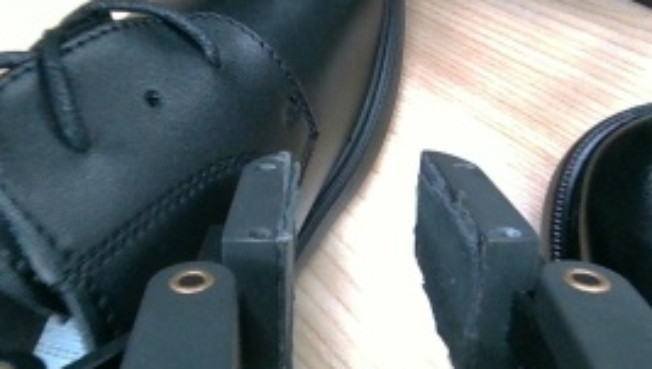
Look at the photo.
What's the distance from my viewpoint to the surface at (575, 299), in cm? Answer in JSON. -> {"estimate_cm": 6.5}
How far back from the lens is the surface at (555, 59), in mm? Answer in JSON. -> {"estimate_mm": 186}
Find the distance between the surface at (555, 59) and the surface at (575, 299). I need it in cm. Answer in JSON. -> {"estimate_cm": 14.3}
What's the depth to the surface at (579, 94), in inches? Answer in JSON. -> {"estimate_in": 7.0}
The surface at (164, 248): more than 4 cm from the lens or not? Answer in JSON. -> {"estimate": true}
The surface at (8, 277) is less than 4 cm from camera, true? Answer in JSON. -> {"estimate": false}
